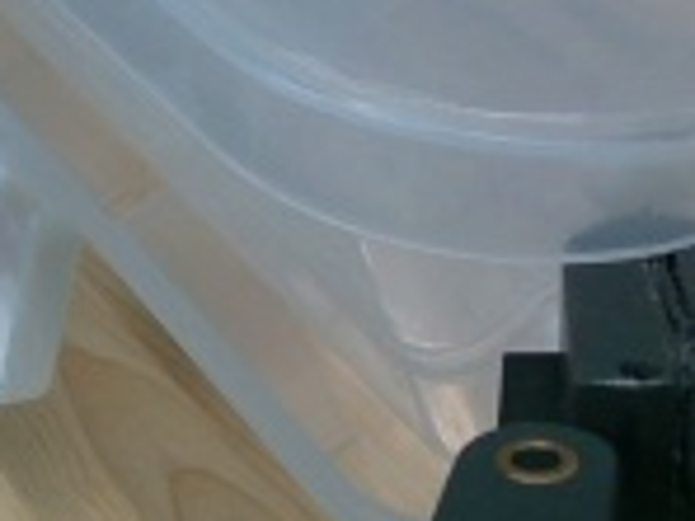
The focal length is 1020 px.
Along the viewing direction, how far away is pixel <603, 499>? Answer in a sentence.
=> The distance between the camera and pixel <603, 499> comes out to 6.7 centimeters.
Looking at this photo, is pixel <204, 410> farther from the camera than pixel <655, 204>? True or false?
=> True
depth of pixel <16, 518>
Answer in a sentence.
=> Pixel <16, 518> lies at roughly 26.8 centimeters from the camera.
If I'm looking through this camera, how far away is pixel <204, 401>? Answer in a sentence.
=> Seen from the camera, pixel <204, 401> lies at a depth of 27.5 centimeters.
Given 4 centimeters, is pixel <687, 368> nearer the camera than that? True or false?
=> False
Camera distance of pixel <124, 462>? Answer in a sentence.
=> The distance between the camera and pixel <124, 462> comes out to 27.0 centimeters.
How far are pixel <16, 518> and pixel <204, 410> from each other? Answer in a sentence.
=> The straight-line distance between pixel <16, 518> and pixel <204, 410> is 4.9 centimeters.
